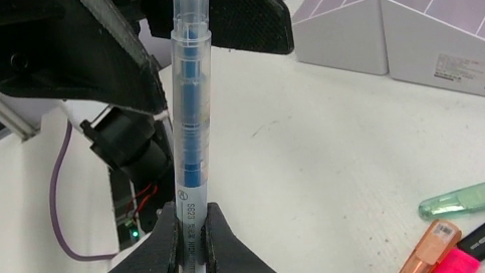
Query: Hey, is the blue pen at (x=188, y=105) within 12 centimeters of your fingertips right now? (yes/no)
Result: yes
